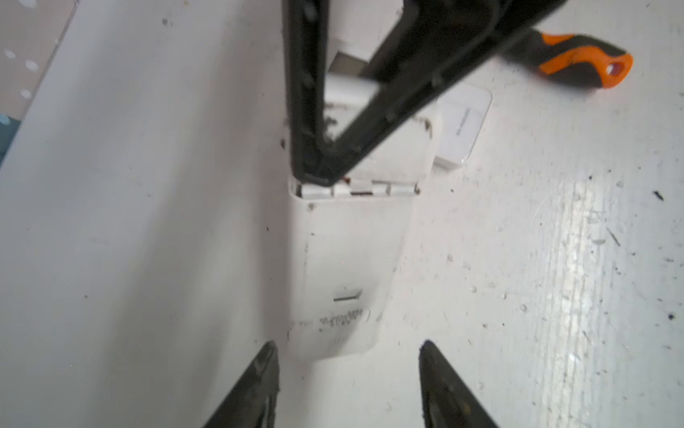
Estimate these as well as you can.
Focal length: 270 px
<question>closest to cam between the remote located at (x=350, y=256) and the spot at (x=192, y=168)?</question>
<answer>The remote located at (x=350, y=256) is closer to the camera.</answer>
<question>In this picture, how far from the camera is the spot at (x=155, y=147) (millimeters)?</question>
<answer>Depth: 231mm.</answer>
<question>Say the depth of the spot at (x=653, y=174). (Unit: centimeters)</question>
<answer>Close to 16.2cm.</answer>
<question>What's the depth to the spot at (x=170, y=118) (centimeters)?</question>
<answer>That's 23.3cm.</answer>
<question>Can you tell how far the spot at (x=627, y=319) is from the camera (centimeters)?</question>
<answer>The depth is 15.3cm.</answer>
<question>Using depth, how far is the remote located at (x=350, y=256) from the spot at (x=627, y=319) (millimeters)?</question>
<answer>approx 167mm</answer>
